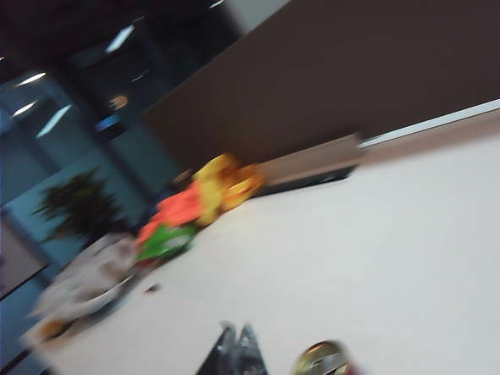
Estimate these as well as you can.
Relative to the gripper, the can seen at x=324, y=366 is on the right.
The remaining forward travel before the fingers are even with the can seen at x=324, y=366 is 5.2 in.
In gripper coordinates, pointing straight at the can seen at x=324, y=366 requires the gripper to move down.
